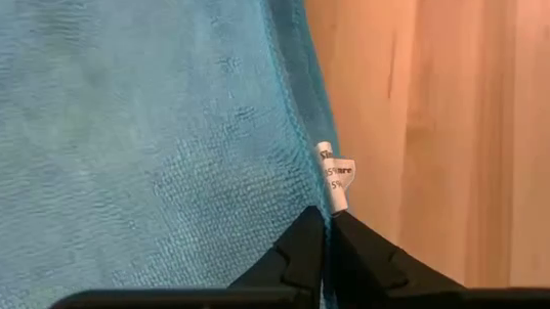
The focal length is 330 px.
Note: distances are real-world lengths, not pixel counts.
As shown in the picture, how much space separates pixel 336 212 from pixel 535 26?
19.1 cm

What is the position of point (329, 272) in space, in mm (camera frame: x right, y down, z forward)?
(16, 34, 93)

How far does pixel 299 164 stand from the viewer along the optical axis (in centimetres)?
12.3

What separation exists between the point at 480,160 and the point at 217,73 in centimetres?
14.5

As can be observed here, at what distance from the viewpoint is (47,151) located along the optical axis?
0.379 ft

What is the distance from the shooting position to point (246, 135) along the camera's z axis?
129 millimetres

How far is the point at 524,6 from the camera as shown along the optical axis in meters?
0.189

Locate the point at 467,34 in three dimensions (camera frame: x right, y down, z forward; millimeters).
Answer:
(105, -66, 175)

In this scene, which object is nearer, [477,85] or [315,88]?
[315,88]

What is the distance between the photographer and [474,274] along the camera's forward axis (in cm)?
16.8

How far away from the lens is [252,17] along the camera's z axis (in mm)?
132

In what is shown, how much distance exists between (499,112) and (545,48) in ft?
0.190

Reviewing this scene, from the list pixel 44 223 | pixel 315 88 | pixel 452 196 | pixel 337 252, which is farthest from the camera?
pixel 452 196

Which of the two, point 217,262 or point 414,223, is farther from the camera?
point 414,223

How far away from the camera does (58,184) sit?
116 millimetres

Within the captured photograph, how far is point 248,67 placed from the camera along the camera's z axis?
0.429 feet

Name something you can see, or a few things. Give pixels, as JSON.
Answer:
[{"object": "small white label", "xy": [334, 170]}]

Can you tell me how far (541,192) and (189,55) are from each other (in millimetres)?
207
